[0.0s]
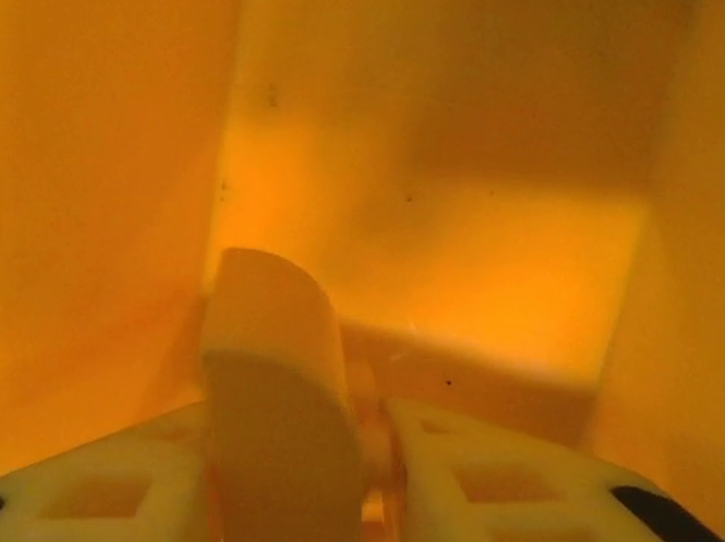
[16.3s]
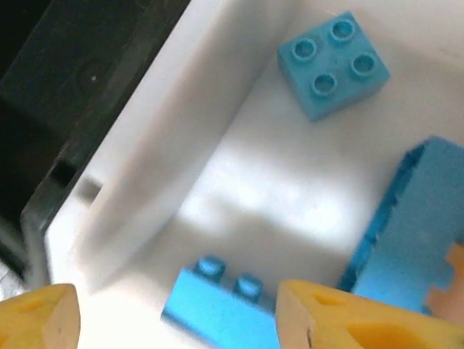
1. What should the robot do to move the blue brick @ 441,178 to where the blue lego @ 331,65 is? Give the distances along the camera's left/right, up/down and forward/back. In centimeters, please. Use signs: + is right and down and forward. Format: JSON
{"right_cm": -2.4, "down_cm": -4.2, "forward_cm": 3.0}
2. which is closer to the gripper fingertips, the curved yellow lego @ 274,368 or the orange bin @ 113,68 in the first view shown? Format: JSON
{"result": "curved yellow lego"}
